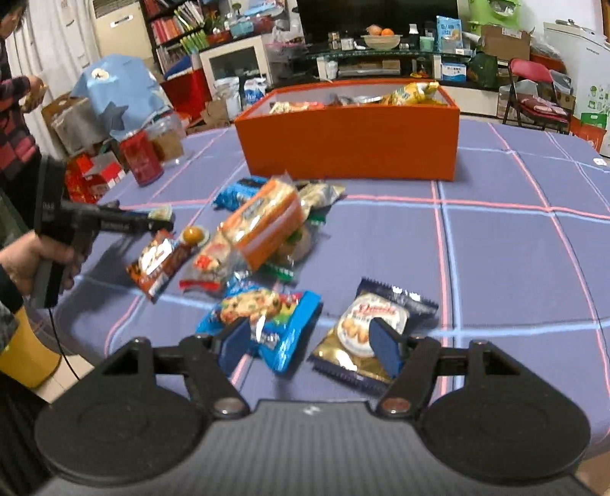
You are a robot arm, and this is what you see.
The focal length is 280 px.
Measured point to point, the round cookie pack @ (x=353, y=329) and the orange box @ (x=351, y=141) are 23.9 cm apart.
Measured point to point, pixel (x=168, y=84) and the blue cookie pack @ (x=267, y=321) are 209.1 cm apart.
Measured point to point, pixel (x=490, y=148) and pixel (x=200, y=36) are 222.0 cm apart.
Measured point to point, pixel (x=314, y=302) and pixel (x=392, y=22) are 186.9 cm apart.
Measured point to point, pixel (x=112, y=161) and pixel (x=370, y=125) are 161.6 cm apart.
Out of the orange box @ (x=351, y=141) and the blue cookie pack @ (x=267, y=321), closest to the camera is the blue cookie pack.
